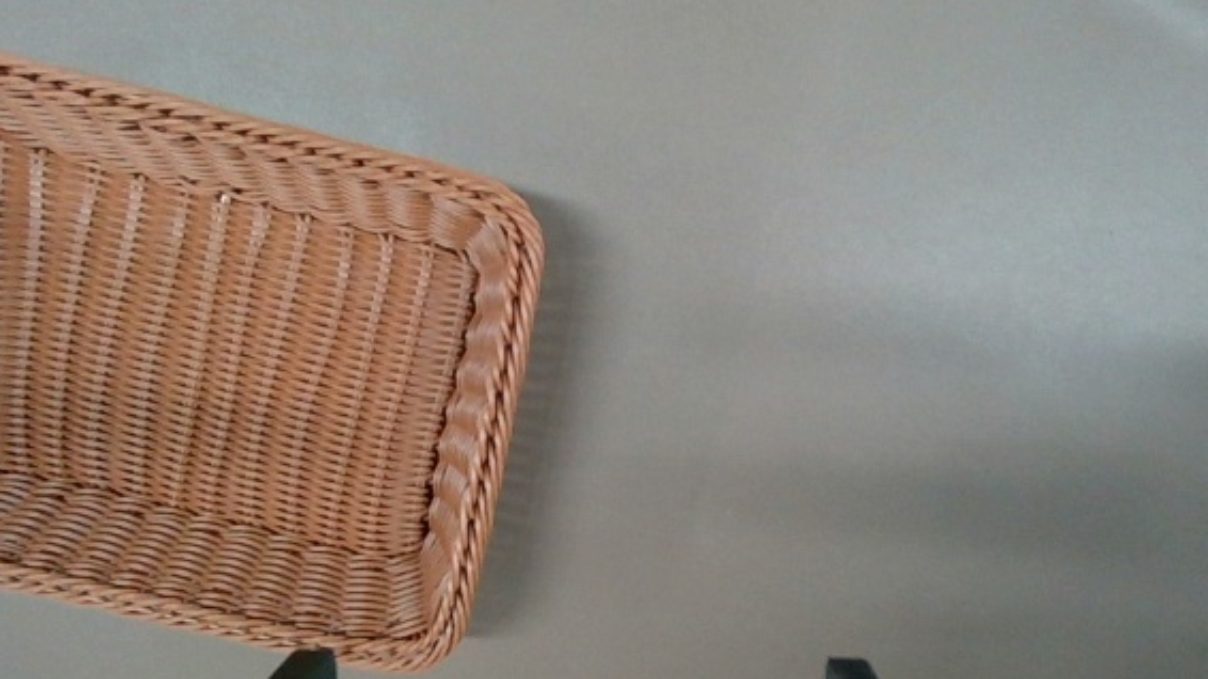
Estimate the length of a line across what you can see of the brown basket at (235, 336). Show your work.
Real size ≈ 24.7 cm
Opposite edges: (144, 618), (254, 120)
Apparent size = √((254 − 144)² + (618 − 120)²) = 510 px
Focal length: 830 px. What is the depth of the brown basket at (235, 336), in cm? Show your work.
Distance from the camera = focal length × real size ÷ apparent size = 830 × 24.7 ÷ 510 = 40.2 cm
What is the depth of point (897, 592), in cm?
47.8
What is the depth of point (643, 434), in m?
0.46
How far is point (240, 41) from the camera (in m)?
0.42
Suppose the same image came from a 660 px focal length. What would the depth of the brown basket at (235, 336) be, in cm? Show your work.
Distance from the camera = focal length × real size ÷ apparent size = 660 × 24.7 ÷ 510 = 32.0 cm
